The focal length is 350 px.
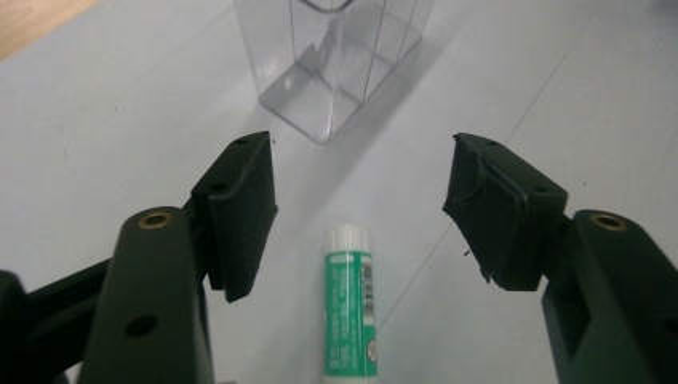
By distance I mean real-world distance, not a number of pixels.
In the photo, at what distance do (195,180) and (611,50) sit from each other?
1.063 feet

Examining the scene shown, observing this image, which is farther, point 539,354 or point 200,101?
point 200,101

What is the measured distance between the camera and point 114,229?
19.4cm

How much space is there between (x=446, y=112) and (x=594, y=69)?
128 millimetres

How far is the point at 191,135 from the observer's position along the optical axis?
0.22m

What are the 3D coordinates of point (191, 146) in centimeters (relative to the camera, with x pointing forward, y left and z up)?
(21.6, 9.3, 2.9)

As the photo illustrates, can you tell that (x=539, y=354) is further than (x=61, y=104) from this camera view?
No

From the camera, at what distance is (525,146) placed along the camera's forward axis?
23.0 cm

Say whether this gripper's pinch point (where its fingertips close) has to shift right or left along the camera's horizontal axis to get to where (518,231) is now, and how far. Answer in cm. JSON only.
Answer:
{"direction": "right", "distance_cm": 3.7}

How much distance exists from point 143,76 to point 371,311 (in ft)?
0.70

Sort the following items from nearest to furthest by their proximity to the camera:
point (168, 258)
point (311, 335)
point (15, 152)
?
point (168, 258) < point (311, 335) < point (15, 152)

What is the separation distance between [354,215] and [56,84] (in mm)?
216

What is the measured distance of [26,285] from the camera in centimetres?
18.0

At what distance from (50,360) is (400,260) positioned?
159mm

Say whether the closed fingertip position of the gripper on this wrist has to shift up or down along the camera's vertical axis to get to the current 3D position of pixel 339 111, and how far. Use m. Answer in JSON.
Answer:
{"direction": "up", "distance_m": 0.046}

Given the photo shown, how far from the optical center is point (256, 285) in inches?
7.38

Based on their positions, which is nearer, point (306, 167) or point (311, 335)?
point (311, 335)

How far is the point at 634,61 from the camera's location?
0.27 metres

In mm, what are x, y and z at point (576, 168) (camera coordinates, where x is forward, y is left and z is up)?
(226, -156, 15)

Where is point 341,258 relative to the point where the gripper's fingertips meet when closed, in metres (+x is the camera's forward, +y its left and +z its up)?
(0.065, 0.004, -0.037)

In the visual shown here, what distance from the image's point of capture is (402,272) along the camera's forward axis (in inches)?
7.64

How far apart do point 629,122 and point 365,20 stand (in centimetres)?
21.3

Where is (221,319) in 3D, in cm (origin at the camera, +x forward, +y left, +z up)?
(18.0, 6.1, -6.6)

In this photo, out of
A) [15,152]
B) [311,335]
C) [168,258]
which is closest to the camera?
[168,258]

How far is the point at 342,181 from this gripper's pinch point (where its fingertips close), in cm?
10.5

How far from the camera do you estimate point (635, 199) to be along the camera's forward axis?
0.22m

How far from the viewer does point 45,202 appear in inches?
7.79
